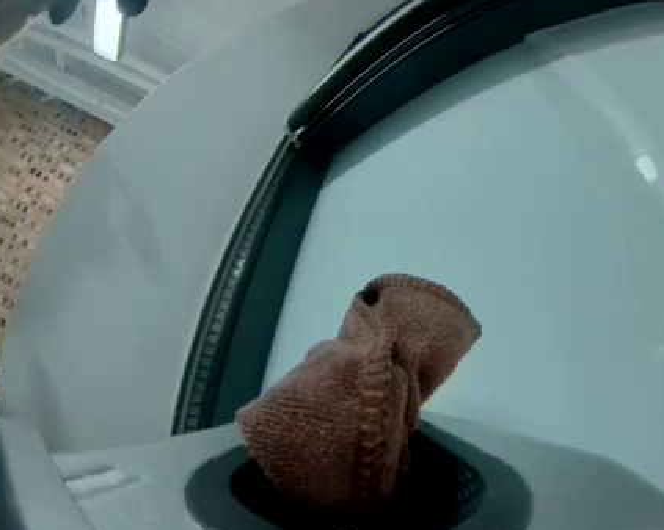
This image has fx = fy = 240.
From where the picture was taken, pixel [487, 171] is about 0.166 m away.
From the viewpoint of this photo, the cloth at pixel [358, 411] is 0.056 m away.
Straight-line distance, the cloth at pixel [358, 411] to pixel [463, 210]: 0.171 m.
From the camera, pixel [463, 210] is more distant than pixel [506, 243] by 0.040 m.
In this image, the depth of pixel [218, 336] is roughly 0.282 m.
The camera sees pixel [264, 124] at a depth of 0.495 m.
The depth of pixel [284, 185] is 0.399 m.
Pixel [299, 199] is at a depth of 0.408 m.
